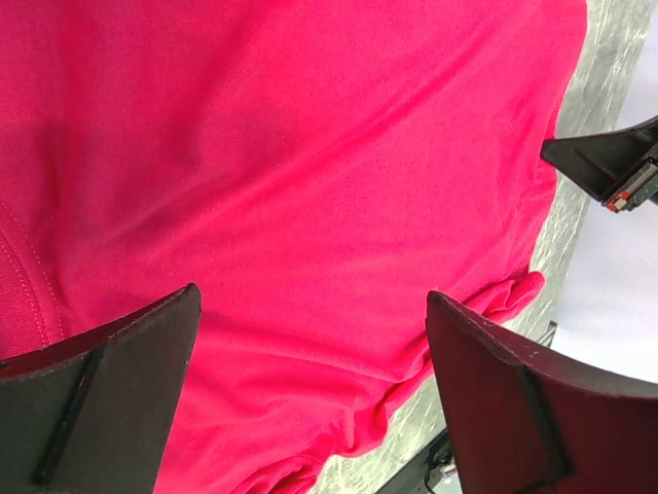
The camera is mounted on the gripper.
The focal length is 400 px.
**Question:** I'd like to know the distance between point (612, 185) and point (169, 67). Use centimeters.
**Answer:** 39.2

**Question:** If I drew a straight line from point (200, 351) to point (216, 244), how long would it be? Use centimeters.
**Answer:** 6.1

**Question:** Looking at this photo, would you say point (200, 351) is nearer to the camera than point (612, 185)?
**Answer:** yes

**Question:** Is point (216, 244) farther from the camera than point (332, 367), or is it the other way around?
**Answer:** point (332, 367)

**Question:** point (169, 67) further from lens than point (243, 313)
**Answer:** no

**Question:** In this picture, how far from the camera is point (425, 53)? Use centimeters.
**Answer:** 24.5

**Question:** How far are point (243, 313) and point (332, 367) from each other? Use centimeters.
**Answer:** 10.8

